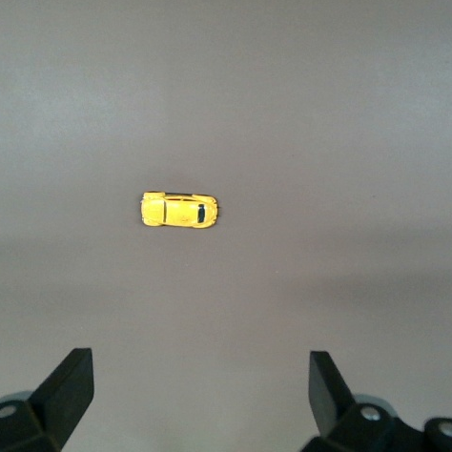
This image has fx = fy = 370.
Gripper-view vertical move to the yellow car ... Up
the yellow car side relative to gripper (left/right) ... Left
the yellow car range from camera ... 49.8 cm
